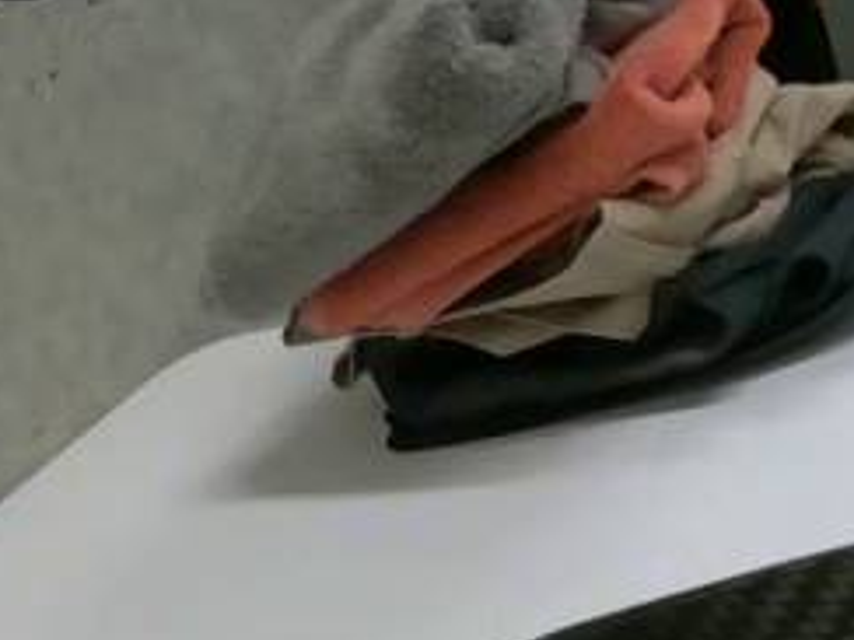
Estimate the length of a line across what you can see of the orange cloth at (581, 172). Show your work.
Physical size ≈ 21.5 cm
Opposite edges: (398, 331), (766, 12)
Size in the image = √((766 - 398)² + (331 - 12)²) = 487 px
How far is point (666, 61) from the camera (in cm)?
53.7
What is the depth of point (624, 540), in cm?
49.5
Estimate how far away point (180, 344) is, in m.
0.990
